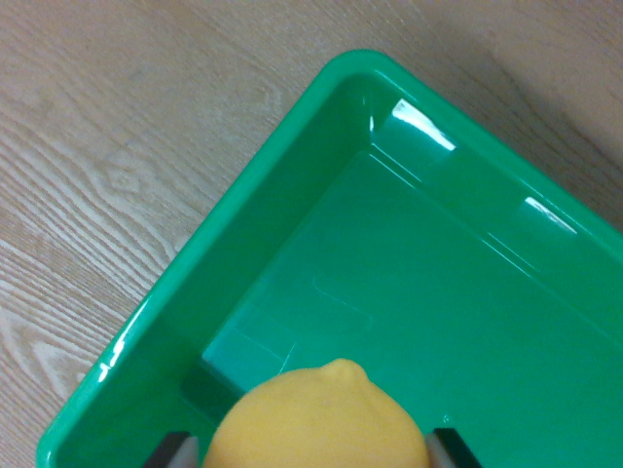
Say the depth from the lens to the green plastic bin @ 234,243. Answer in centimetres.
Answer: 33.6
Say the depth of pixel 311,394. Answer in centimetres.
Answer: 12.9
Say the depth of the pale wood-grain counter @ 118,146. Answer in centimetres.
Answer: 44.6
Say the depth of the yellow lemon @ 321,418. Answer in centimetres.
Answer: 12.2
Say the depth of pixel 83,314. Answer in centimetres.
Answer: 45.8
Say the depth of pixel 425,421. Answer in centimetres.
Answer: 43.7
